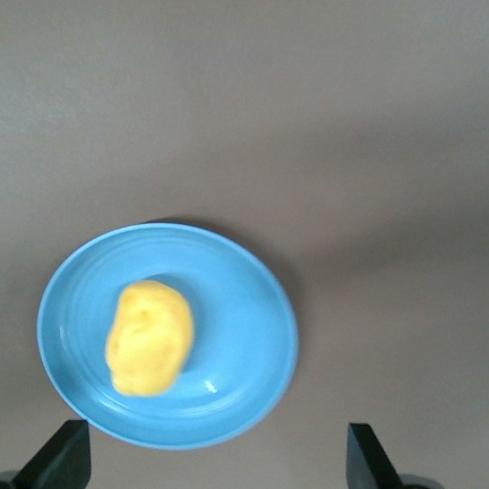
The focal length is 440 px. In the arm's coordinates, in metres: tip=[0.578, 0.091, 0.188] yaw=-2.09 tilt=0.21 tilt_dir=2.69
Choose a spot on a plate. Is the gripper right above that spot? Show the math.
Plate: pixel (234, 377)
Spot straight below the gripper: (231, 277)
Offset right in the image ~ 0.000 m
Offset up in the image ~ -0.091 m
Image right, in the arm's axes = (cos(yaw), sin(yaw)) = (cos(-2.09), sin(-2.09)) = (-0.496, -0.868)
Image up, in the arm's axes = (-sin(yaw), cos(yaw)) = (0.868, -0.496)
Move = offset right * image right + offset up * image up = 0.000 * (-0.496, -0.868) + (-0.091) * (0.868, -0.496) = (-0.079, 0.045) m
Goal = tip + move = (0.578, 0.091) + (-0.079, 0.045) = (0.499, 0.136) m
Distance to move = sqrt((-0.079)**2 + 0.045**2) = 0.091 m
Lined up (within 0.02 m)? 0.091 >= 0.02, so no
